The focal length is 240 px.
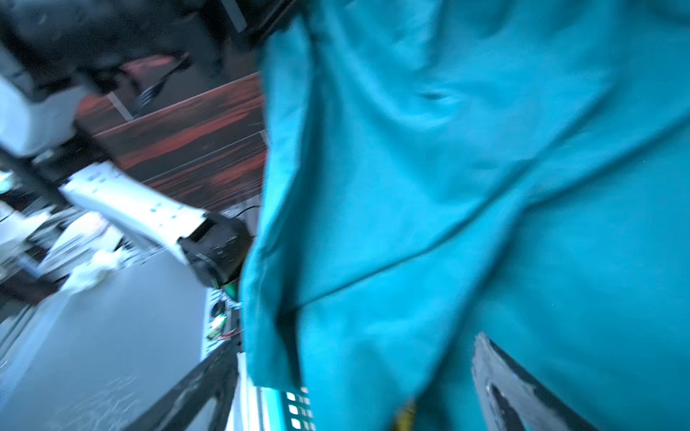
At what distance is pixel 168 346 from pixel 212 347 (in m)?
0.090

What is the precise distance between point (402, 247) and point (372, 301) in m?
0.042

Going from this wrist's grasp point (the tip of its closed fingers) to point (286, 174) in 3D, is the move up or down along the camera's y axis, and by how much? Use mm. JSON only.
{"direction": "up", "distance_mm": 76}

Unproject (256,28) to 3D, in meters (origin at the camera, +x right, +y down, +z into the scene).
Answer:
(-0.063, -0.116, 0.163)

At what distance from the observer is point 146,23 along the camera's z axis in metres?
0.169

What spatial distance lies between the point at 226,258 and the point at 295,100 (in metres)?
0.242

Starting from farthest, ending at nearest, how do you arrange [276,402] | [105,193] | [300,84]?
[105,193] > [276,402] > [300,84]

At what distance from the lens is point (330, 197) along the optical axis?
0.191 metres

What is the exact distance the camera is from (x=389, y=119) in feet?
0.562

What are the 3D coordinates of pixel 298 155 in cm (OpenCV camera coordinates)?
(-3.7, -3.9, 17.3)

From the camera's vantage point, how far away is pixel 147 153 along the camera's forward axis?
1.789 feet

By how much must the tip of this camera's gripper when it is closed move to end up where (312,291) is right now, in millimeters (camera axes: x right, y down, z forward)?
(-29, 7, 94)

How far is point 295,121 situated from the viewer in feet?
0.577

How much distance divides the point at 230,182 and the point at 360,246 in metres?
0.580

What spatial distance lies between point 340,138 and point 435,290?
0.125m

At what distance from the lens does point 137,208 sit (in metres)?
0.335

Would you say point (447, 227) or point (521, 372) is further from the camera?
point (447, 227)

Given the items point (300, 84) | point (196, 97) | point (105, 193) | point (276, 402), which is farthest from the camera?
point (196, 97)

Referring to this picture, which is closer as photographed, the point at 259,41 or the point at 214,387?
the point at 214,387

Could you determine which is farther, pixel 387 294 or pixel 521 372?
pixel 387 294

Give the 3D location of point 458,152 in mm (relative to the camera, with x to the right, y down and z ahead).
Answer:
(67, -35, 149)

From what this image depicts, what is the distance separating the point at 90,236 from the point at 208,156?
43.1 cm

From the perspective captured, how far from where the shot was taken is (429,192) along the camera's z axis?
166 millimetres

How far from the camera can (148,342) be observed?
41.6cm

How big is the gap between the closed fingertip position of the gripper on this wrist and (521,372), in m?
0.056

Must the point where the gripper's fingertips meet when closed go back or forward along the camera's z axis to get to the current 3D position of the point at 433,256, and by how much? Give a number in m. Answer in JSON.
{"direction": "forward", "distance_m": 0.065}

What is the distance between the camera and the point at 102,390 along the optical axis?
1.228 feet
